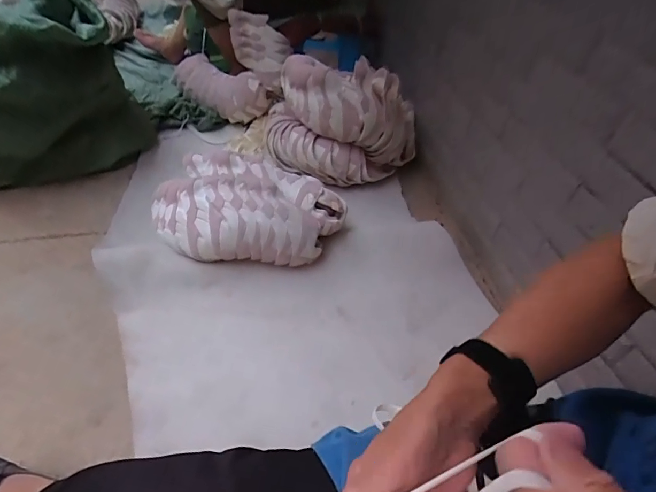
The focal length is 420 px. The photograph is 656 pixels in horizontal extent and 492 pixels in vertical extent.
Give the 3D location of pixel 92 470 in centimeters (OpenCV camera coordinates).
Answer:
(-30.6, 29.1, 54.5)

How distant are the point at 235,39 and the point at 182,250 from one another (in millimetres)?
800

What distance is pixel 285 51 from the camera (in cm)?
136.9

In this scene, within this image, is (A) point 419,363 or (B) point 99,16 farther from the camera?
(B) point 99,16

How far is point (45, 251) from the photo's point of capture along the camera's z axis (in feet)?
3.322

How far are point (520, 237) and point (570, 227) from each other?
12.8 centimetres

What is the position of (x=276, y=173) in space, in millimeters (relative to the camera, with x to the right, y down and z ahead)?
(-129, -183, 1058)

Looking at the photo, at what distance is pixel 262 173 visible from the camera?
3.390ft

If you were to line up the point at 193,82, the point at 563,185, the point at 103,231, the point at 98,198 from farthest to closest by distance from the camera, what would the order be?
the point at 193,82
the point at 98,198
the point at 103,231
the point at 563,185

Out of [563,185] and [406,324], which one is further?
[406,324]

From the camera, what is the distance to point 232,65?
156.6cm

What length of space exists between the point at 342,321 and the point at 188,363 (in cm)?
33.0

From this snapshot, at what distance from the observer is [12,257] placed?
0.981m

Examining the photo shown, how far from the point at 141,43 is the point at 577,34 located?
1.803m

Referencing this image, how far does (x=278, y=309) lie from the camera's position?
925 millimetres

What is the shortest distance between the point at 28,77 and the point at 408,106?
102.6 centimetres

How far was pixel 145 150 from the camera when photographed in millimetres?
1330

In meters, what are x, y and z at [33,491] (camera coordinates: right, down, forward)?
(-0.390, 0.325, 0.556)

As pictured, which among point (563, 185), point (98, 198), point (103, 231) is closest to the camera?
point (563, 185)

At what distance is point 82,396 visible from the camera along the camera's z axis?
0.760m

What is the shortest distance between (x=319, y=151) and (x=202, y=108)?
0.529 metres

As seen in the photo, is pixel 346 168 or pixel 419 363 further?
pixel 346 168

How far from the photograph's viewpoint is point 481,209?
105.0 centimetres
